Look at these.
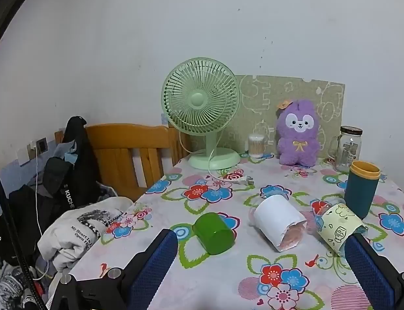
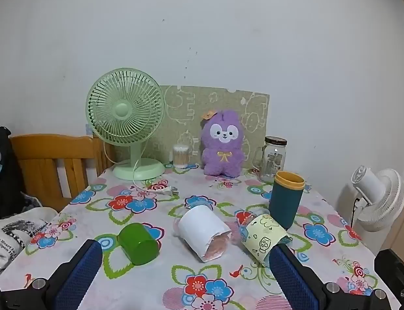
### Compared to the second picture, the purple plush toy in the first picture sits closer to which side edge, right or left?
right

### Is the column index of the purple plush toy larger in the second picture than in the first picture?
no

